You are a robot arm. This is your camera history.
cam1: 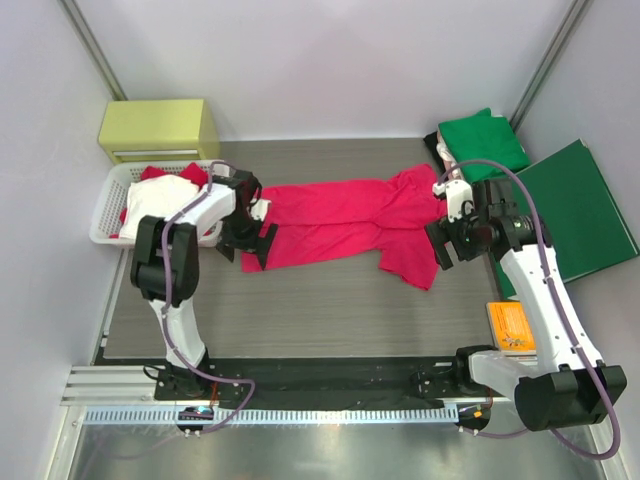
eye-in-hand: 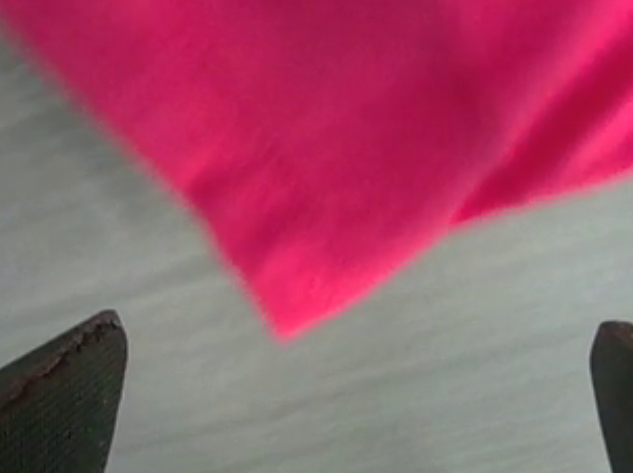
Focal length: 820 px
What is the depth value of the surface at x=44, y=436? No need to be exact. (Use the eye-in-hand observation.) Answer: It's roughly 11 cm from the lens.
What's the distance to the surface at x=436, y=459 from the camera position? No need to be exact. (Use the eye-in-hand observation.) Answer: Roughly 26 cm.
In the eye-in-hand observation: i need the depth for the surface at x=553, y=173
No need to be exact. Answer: 15 cm from the camera.
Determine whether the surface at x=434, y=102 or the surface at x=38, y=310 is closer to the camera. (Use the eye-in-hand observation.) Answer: Closer: the surface at x=434, y=102
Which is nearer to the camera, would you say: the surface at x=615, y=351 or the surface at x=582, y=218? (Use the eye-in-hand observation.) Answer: The surface at x=615, y=351, I think.
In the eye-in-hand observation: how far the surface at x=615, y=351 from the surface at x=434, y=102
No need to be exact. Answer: approx 5 cm
